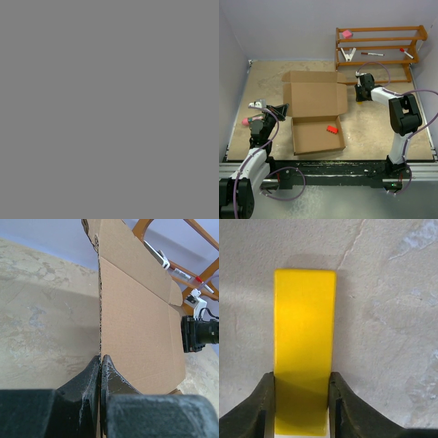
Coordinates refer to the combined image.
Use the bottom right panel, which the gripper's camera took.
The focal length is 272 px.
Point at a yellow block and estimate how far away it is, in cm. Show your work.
Position in the image: (303, 320)
Edge pixels: (302, 435), (305, 269)
Apparent size = √((305 - 302)² + (435 - 269)²) = 166 px
Actual size ≈ 8.8 cm
Depth = focal length · actual size / apparent size = 272 · 8.8 / 166 = 14.4 cm
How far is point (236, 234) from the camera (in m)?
0.13
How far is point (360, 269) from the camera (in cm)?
13.8
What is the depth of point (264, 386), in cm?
12.4
